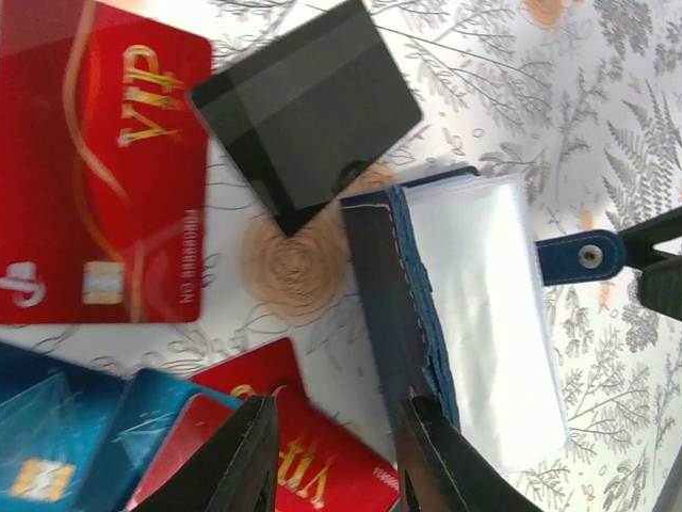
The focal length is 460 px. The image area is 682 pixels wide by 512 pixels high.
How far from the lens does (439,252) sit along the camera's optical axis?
0.468 ft

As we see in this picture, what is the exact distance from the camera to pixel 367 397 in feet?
0.549

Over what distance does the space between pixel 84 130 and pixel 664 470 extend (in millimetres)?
383

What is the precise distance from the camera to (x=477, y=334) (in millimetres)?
147

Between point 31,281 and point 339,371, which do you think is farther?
point 339,371

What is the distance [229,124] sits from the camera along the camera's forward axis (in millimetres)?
141

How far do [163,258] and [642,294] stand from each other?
168 millimetres

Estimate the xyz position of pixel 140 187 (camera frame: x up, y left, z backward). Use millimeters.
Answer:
(19, 55, -125)

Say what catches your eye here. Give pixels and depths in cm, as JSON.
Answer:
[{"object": "large red VIP card", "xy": [91, 160], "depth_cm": 11.8}, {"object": "black card", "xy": [309, 107], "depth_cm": 15.9}]

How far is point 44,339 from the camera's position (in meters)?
0.110

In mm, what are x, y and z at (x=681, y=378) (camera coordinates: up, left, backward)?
(-87, -244, -332)

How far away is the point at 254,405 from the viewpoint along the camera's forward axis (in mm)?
85

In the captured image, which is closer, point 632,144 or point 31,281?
point 31,281

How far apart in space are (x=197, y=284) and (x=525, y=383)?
109mm

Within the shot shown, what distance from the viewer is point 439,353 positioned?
107 millimetres

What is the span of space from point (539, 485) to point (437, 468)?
0.200m

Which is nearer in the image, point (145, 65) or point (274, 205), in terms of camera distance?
point (145, 65)

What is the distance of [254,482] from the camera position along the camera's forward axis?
0.074 m
